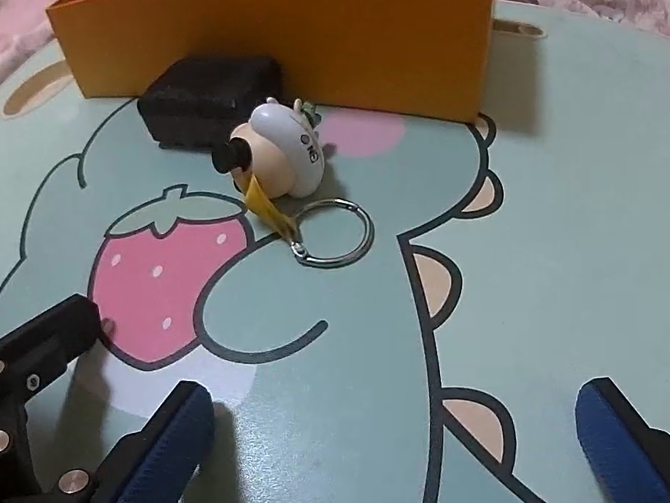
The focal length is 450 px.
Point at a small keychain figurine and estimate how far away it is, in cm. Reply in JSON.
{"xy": [274, 154], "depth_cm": 13.5}
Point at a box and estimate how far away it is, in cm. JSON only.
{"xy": [371, 9], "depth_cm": 14.9}
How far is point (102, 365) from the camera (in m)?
0.12
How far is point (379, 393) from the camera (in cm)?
11.7
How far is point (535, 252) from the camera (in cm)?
14.6
